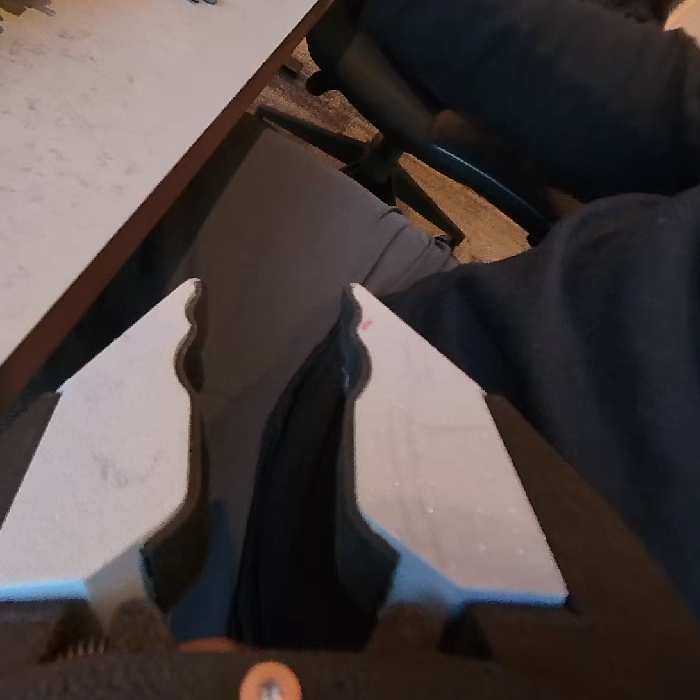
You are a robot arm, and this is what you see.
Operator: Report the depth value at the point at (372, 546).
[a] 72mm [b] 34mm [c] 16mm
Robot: a
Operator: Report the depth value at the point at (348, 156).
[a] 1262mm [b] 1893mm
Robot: a
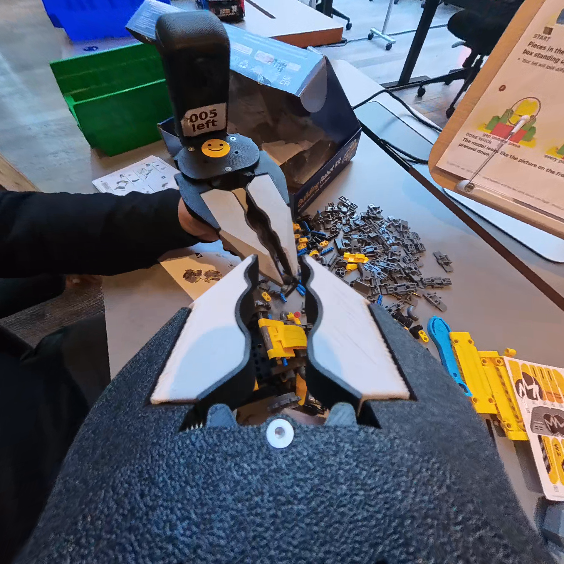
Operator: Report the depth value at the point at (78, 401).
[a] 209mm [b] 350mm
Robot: b
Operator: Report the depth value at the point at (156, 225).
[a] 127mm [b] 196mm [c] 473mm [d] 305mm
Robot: d
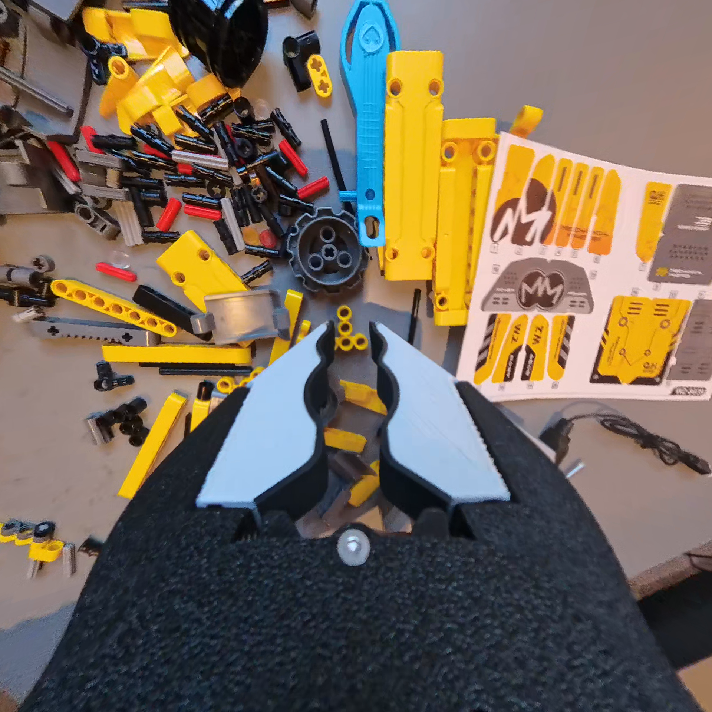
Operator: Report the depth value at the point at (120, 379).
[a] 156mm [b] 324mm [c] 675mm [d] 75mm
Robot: a
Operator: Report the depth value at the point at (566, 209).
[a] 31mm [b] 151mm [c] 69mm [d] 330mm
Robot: b
